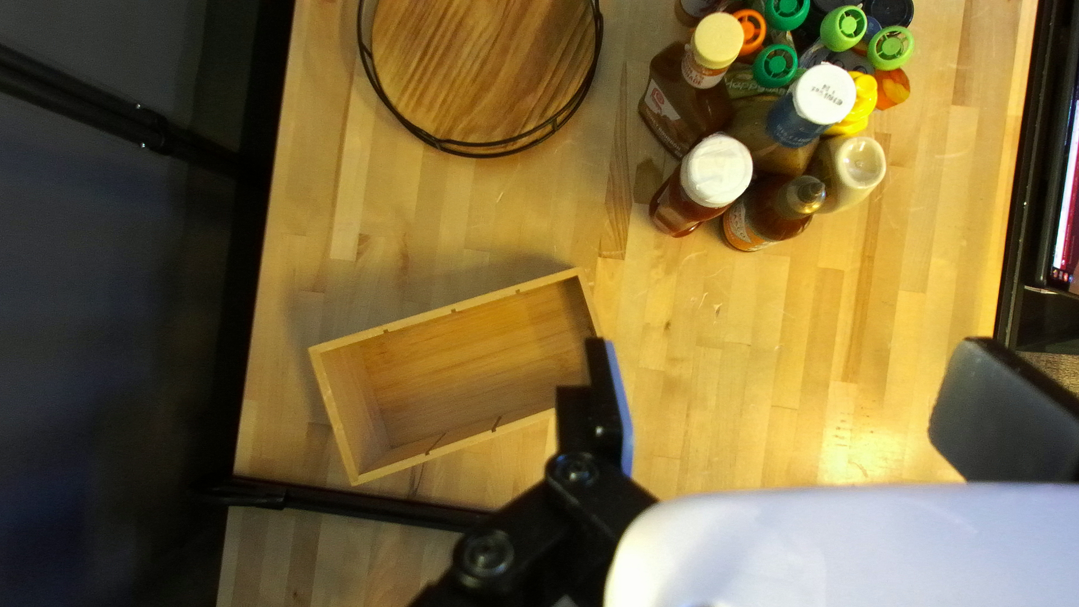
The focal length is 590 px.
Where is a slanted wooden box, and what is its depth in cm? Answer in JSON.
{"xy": [436, 380], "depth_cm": 61.4}
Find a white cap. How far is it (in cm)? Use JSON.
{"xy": [717, 163], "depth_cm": 46.5}
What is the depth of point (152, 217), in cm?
67.6
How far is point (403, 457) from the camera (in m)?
0.536
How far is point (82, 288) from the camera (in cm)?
59.1
